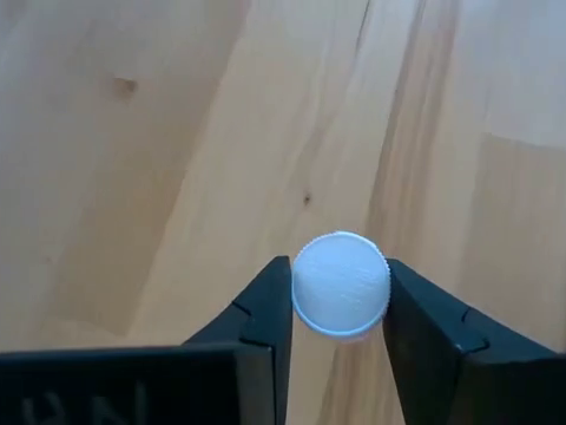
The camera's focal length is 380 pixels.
From this vantage point, how far off is point (41, 189)?
[A] 0.097 m
[B] 0.206 m
B
Which of point (380, 180) or point (83, 116) is the shorter distance from the camera?
[A] point (83, 116)
[B] point (380, 180)
B
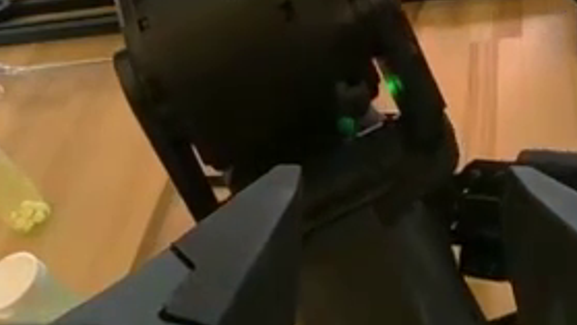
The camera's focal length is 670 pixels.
From this vantage point, how far off is point (563, 145)?
[A] 0.319 m
[B] 0.487 m
B
Which of point (216, 158) or point (139, 315) is the shorter distance from the camera?
[A] point (139, 315)
[B] point (216, 158)
A
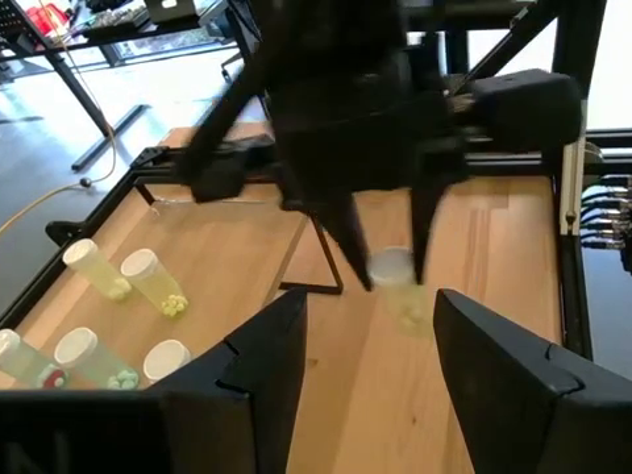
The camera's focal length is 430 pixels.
From this vantage point, how far off is point (499, 82)?
[A] 0.117 m
[B] 0.193 m
B
Which of point (611, 428) or point (623, 365) is the shorter distance from the camera?
[A] point (611, 428)
[B] point (623, 365)
A
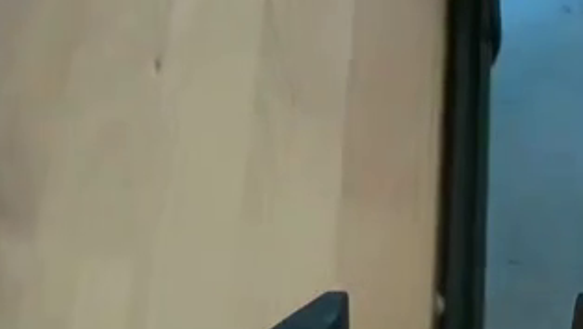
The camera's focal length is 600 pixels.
From this vantage point, how far off is point (565, 168)?
[A] 1.583 m
[B] 1.125 m
B
